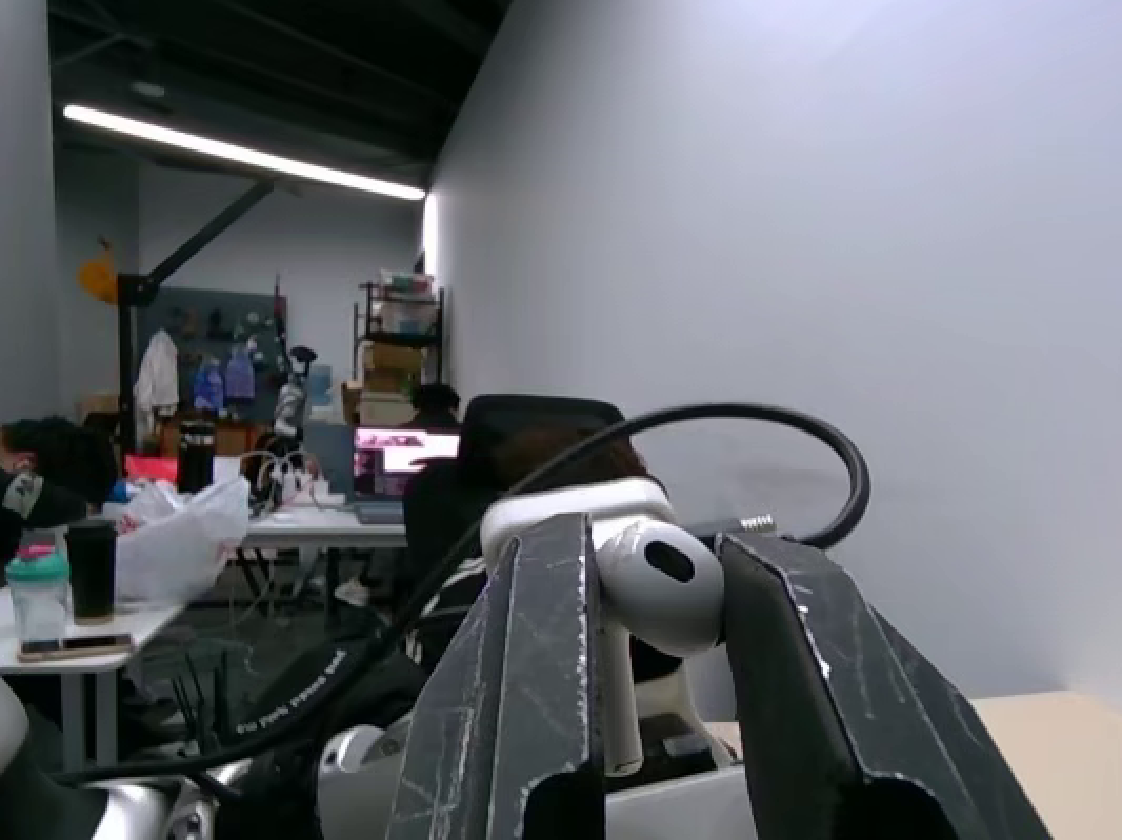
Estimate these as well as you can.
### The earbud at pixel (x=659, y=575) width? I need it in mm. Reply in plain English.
The width of the earbud at pixel (x=659, y=575) is 13 mm.

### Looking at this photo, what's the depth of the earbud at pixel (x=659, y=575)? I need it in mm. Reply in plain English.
The earbud at pixel (x=659, y=575) sits 97 mm from the camera.

